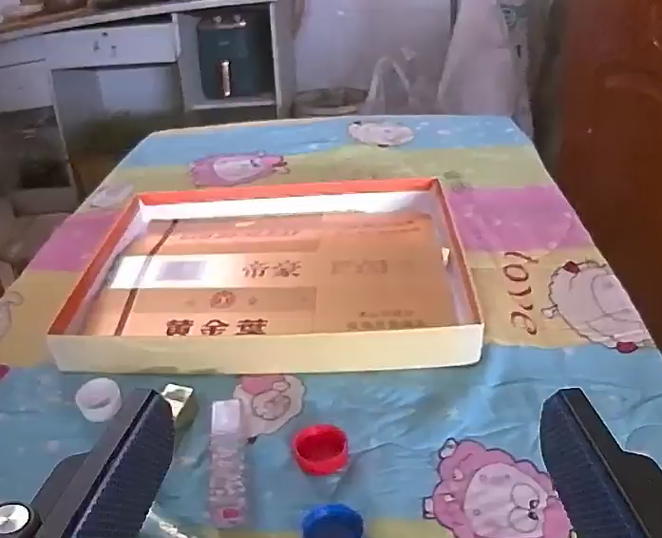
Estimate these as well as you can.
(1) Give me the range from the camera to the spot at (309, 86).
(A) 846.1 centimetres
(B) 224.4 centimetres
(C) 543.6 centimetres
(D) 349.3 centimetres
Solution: (B) 224.4 centimetres
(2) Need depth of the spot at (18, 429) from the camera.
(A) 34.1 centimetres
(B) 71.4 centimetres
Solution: (A) 34.1 centimetres
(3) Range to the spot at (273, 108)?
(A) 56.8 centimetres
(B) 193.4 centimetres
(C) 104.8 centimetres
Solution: (B) 193.4 centimetres
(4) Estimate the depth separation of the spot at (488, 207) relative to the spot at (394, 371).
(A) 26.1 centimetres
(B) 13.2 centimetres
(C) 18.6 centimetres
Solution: (C) 18.6 centimetres
